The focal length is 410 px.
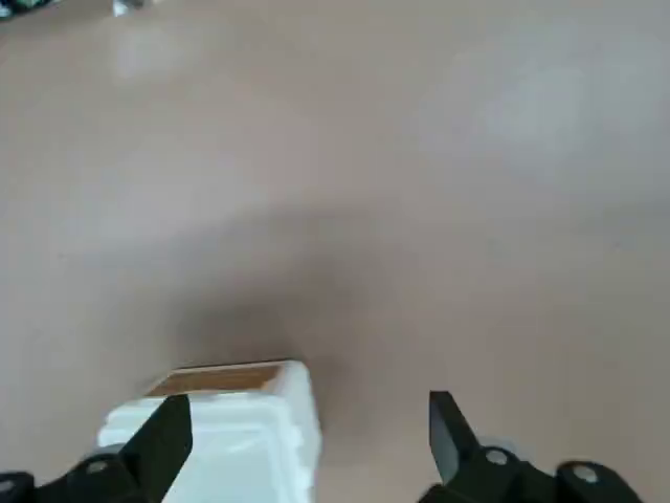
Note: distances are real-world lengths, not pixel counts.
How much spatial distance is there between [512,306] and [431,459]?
22.9 centimetres

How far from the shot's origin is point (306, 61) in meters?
0.45

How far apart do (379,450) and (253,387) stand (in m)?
0.20

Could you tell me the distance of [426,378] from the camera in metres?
0.51

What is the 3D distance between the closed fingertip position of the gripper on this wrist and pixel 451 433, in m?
0.06

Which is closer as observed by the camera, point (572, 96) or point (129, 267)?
point (572, 96)

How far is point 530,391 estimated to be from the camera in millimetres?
485

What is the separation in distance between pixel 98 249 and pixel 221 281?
17.8cm

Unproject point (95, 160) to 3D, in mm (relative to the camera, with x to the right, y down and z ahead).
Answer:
(-310, -119, 519)

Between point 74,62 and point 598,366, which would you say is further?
point 74,62

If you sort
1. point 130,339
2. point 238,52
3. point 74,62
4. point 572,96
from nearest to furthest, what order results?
1. point 572,96
2. point 238,52
3. point 74,62
4. point 130,339

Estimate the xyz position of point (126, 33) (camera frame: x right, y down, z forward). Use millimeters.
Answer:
(-251, -263, 479)

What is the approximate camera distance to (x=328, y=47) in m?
0.45

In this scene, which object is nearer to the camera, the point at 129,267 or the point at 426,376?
the point at 426,376

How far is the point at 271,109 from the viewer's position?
469 mm

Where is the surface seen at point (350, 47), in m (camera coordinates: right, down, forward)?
(0.015, -0.225, 0.442)

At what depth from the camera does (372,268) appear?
19.21 inches

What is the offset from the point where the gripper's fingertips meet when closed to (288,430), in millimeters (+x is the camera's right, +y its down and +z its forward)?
(-43, 135, 278)

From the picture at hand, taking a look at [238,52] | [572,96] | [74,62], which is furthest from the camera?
[74,62]

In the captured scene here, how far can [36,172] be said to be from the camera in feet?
1.76

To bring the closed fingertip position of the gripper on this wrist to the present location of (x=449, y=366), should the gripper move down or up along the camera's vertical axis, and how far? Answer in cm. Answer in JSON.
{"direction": "down", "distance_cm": 8.4}

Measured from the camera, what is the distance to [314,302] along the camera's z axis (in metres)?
0.51

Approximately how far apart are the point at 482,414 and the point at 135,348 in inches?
18.59

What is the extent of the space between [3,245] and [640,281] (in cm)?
81.1

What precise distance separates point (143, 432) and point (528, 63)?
18.33 inches

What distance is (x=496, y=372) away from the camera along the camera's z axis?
48.8 cm

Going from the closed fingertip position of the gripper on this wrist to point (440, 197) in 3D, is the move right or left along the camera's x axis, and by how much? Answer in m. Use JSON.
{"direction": "right", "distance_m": 0.126}
